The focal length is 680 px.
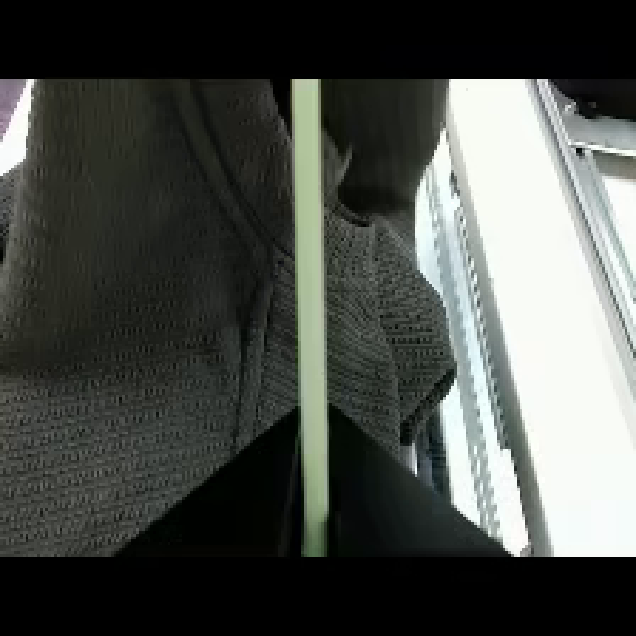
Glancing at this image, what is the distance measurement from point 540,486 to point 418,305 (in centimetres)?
12.7

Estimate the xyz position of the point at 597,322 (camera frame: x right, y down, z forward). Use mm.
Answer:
(167, -4, 379)

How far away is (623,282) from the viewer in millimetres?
393

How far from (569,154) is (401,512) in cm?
44.0

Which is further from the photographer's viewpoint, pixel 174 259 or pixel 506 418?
pixel 506 418

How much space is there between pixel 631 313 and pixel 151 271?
11.30 inches

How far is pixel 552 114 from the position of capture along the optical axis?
47.5cm

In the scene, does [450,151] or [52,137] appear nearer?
[52,137]

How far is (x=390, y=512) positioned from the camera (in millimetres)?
73

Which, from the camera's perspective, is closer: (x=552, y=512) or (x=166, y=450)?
(x=166, y=450)

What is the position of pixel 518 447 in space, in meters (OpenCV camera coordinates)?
(0.104, 0.056, 0.322)

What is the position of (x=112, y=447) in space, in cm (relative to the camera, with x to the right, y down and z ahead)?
(-5.3, 3.4, 19.6)

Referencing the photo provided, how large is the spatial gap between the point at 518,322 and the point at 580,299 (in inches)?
1.87

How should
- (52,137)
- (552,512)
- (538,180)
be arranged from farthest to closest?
(538,180) → (552,512) → (52,137)

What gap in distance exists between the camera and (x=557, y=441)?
1.075 ft

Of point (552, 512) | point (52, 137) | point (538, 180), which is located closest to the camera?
point (52, 137)

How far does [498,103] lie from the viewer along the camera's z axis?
488 millimetres

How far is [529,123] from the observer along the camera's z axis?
48.0 centimetres

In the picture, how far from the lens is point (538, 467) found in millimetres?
317

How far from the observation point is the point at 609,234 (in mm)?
416

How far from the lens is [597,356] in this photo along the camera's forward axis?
14.34 inches

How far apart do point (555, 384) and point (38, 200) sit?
266 mm

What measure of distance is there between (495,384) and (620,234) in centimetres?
15.2
